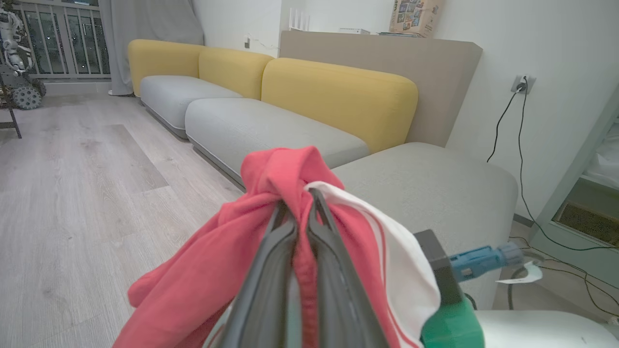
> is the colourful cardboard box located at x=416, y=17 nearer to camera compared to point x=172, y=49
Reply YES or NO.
YES
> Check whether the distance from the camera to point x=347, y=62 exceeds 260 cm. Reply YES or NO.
NO
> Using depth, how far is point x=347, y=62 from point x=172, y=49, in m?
About 1.923 m.
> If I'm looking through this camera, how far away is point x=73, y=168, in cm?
Close to 125.6 cm.
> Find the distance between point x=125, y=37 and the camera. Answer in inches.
Approximately 106.5 in.
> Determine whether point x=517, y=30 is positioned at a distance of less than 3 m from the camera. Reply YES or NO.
YES
